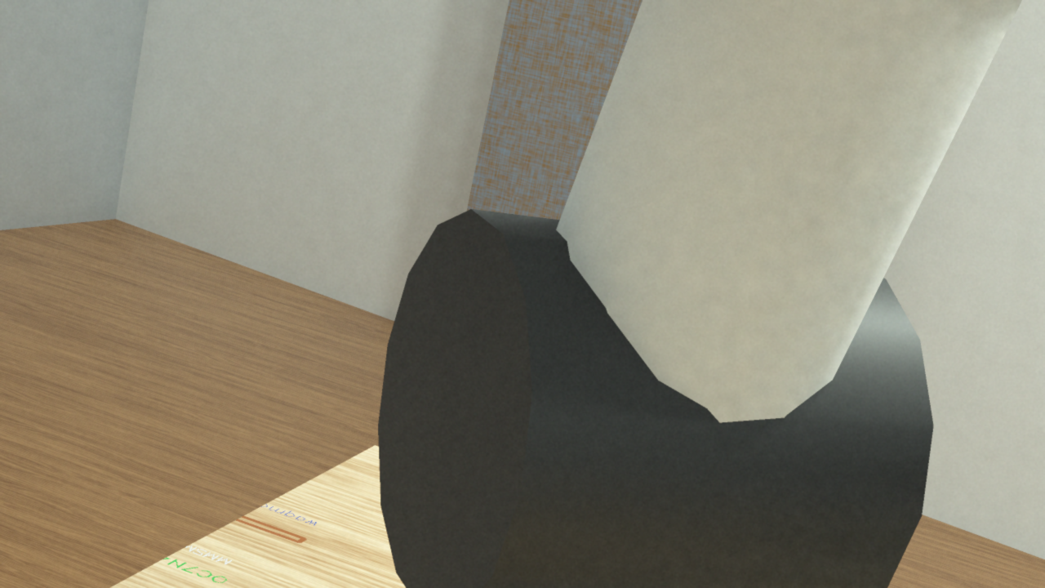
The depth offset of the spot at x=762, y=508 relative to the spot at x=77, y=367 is -303.6 cm.
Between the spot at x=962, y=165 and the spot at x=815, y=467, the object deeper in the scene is the spot at x=962, y=165.
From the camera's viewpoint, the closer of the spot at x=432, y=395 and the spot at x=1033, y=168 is the spot at x=432, y=395.
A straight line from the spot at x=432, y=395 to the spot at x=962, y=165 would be 323.5 cm long.
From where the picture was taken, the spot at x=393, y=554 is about 44.0 cm away.
